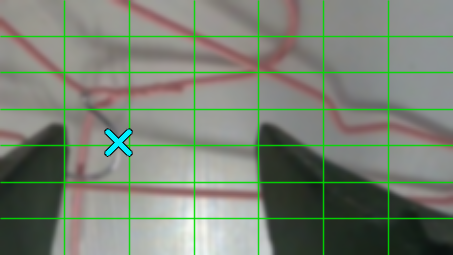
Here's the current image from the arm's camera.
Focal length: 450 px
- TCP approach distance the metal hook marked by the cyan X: 4.7cm.
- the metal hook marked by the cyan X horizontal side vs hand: Left.
